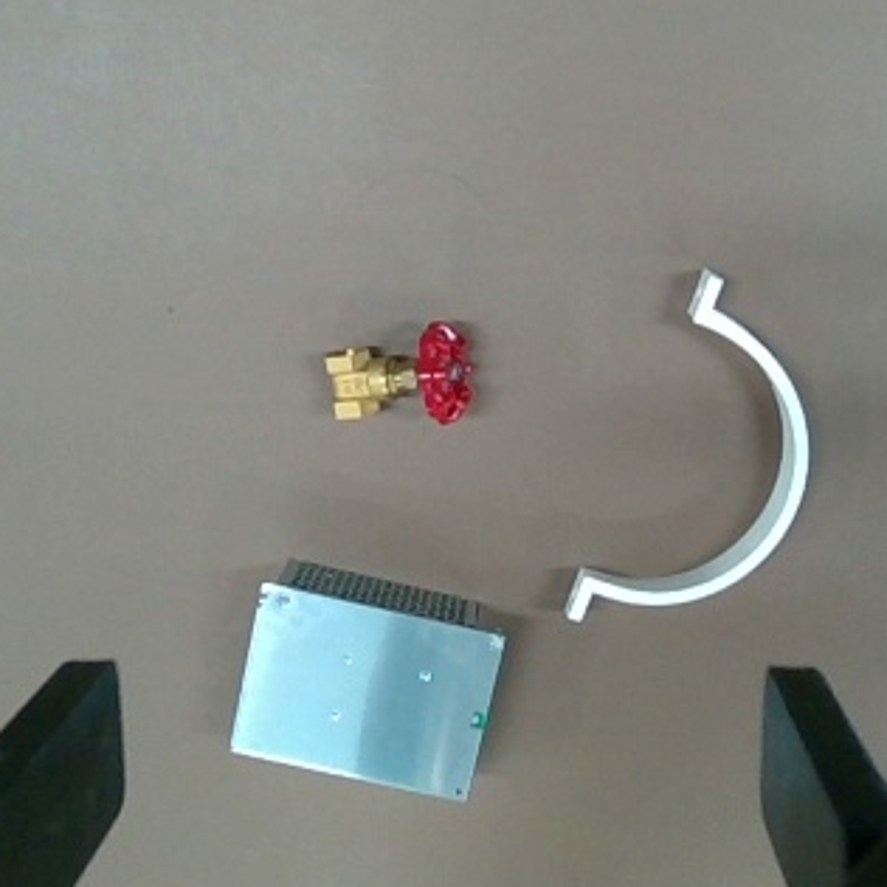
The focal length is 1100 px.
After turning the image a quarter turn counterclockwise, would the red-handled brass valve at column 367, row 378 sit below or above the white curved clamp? Below
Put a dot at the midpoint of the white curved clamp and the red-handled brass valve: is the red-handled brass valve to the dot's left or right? Left
